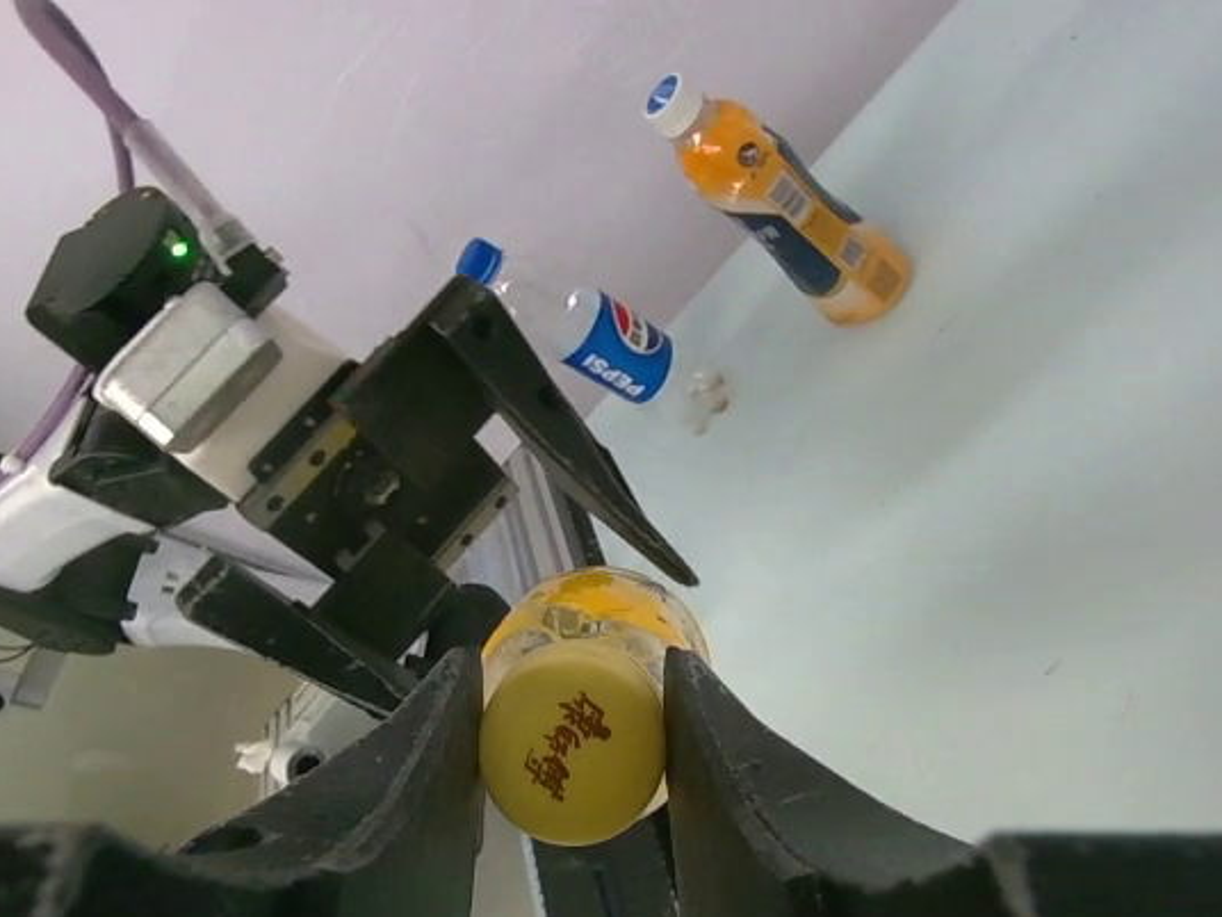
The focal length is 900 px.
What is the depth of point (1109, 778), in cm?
40.9
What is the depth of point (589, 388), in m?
0.904
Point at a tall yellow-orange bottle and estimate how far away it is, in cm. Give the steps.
Location: (739, 165)
Opposite edges: (744, 227), (804, 165)
Size in pixels = sqrt((804 - 744)^2 + (227 - 165)^2) = 86 px
True size ≈ 5.0 cm
Distance from the camera = focal length * true size / size in pixels = 900 * 5.0 / 86 = 52.3 cm
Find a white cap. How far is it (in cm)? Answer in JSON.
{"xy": [673, 108], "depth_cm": 50.1}
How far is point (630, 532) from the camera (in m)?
0.311
